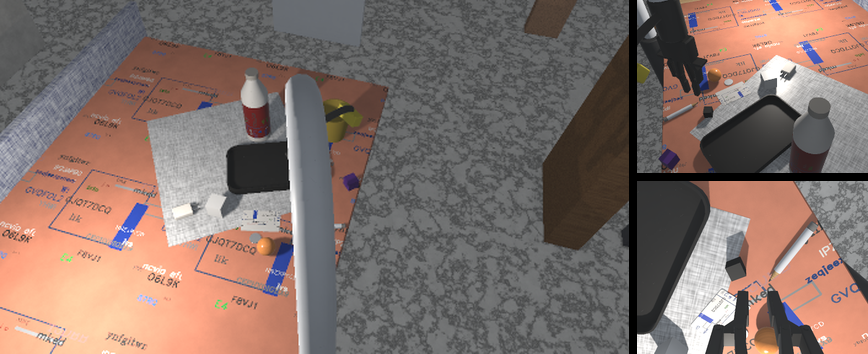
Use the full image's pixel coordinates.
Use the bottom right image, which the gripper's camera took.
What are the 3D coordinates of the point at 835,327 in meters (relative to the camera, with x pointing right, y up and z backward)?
(0.132, -0.094, -0.314)

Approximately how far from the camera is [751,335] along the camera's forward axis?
1.031ft

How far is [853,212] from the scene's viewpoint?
1173mm

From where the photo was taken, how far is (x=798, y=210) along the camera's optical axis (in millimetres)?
231

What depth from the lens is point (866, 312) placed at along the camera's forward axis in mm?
303

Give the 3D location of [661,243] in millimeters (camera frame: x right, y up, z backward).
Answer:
(-115, 30, -237)

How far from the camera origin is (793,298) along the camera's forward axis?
11.26 inches

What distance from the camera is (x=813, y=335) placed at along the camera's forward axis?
135mm

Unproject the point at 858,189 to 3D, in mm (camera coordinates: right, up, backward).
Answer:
(610, 451, -1116)

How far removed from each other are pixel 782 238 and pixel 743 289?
0.298ft

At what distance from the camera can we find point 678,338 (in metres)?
0.310

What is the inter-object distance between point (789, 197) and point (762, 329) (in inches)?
7.39

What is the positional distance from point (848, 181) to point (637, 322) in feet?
4.009

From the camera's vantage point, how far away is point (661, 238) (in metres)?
0.234

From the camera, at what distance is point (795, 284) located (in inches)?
10.85
